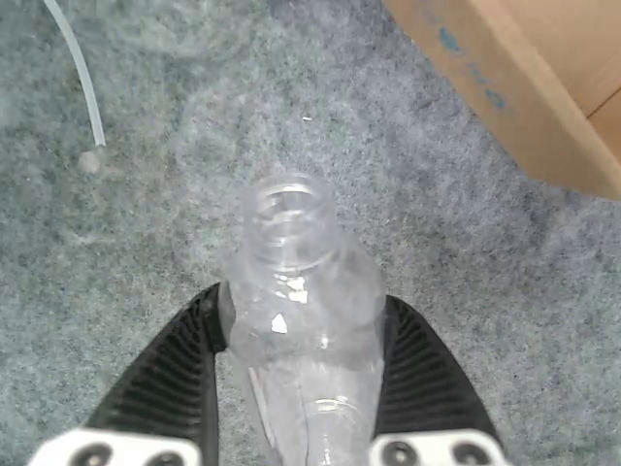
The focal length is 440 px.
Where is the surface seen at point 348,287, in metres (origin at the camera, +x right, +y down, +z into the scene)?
(0.012, 0.015, 0.121)

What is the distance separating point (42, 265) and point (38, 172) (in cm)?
3.7

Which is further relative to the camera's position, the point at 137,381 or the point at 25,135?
the point at 25,135

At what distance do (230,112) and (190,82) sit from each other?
0.02 meters

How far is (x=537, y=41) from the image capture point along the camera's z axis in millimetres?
158

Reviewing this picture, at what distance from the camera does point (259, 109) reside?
6.35 inches

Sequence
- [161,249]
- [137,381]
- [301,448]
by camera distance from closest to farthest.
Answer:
[137,381] → [301,448] → [161,249]

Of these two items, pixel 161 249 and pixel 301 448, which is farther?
pixel 161 249

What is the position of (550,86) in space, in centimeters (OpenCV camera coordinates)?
(6.5, -3.8, 11.7)

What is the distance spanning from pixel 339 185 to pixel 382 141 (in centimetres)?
2.3

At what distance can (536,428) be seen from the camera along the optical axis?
19.9 cm

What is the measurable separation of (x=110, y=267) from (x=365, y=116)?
0.12 m

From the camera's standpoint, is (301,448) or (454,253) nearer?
(301,448)

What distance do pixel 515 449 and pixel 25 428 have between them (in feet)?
0.72

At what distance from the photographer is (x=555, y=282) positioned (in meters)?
0.18

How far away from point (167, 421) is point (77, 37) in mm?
136

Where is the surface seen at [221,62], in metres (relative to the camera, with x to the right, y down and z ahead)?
(-0.030, -0.060, 0.157)

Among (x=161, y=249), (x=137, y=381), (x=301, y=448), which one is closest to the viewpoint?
(x=137, y=381)

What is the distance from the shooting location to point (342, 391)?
12.3 centimetres

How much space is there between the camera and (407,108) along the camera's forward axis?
6.42 inches

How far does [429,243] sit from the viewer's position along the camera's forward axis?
17.6cm

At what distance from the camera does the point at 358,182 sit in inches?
6.67

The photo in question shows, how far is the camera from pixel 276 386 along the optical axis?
0.12m
